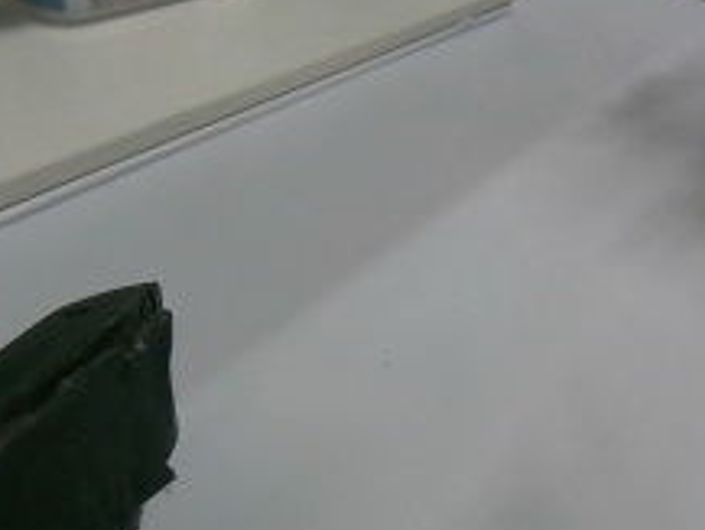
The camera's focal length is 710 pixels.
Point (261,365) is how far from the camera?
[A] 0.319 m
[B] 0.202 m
B
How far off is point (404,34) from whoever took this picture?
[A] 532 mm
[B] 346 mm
B
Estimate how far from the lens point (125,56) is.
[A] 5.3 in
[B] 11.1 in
B
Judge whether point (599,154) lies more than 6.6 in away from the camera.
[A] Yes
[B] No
A
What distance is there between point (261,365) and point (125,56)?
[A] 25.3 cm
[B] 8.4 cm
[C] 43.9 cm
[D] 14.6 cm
D
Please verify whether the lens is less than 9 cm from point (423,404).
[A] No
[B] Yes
A
